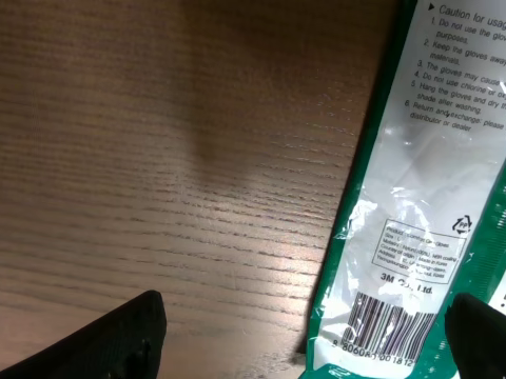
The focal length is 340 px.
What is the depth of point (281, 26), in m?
0.123
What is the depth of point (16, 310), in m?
0.160
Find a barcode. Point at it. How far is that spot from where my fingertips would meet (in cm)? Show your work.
Where the fingertips would meet: at (300, 311), depth: about 9.5 cm
Barcode: at (387, 331), depth: about 15.2 cm
Ahead = object depth - fingertip depth = 15.2 - 9.5 = 5.7 cm
Right of the fingertips: about 3.8 cm
Down from the fingertips: about 2.9 cm
Distance = sqrt(ahead^2 + right^2 + down^2) = sqrt(5.7^2 + 3.8^2 + 2.9^2) = 7.4 cm
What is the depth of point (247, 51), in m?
0.125
